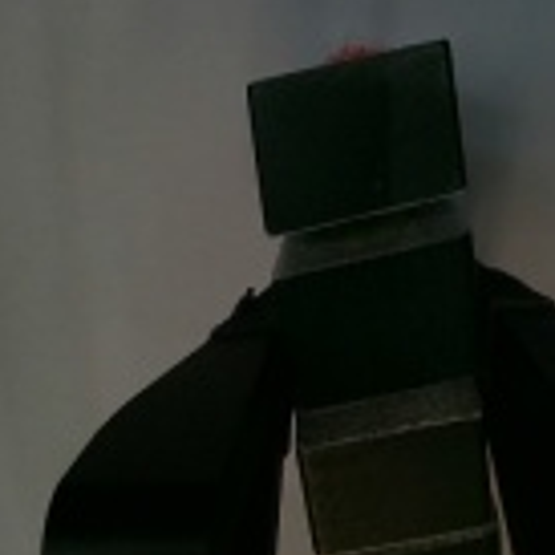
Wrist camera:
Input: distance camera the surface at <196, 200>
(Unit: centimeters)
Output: About 20.1cm
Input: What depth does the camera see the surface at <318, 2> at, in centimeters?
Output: About 17.5cm
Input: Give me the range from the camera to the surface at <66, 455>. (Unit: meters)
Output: About 0.241m
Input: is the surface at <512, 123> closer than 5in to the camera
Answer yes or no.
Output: No
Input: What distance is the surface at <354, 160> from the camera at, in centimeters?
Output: About 10.8cm
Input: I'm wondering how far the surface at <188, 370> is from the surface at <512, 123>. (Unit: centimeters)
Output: About 11.0cm
